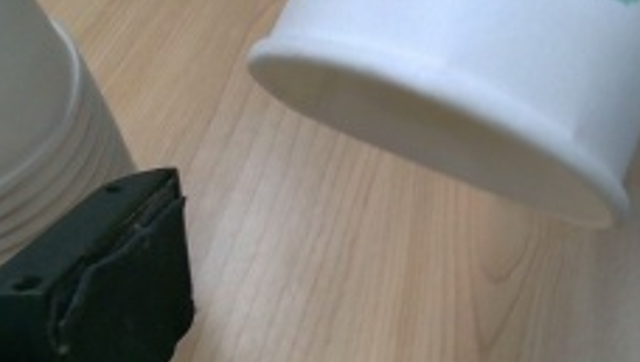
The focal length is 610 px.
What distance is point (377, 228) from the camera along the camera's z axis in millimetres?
245

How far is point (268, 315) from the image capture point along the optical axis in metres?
0.226

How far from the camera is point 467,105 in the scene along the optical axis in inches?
2.90

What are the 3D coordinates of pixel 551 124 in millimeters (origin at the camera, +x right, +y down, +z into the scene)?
(29, -7, 74)

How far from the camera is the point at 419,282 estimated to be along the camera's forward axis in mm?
231

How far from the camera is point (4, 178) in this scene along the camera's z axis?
5.55 inches

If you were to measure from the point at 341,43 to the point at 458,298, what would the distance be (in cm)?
16.7

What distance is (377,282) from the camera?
0.232 meters

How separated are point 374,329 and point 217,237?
0.238 ft

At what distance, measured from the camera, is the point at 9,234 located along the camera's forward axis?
0.150 metres

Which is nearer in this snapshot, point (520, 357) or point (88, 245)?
point (88, 245)

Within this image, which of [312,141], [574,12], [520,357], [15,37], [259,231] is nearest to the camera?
[574,12]

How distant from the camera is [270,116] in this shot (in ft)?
0.921

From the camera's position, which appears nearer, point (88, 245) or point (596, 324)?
point (88, 245)

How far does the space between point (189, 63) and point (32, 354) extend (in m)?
0.245

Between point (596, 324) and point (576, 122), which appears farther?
point (596, 324)

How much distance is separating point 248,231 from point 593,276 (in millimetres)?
138

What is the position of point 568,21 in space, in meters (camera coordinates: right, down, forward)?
(0.031, -0.020, 0.074)

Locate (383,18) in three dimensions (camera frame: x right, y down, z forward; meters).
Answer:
(0.008, -0.021, 0.078)

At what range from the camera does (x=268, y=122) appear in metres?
0.279

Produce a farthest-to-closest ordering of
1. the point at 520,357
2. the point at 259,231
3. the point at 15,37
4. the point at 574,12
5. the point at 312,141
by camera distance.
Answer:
1. the point at 312,141
2. the point at 259,231
3. the point at 520,357
4. the point at 15,37
5. the point at 574,12

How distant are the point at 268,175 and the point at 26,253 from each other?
186 millimetres

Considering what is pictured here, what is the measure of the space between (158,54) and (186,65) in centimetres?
1.6
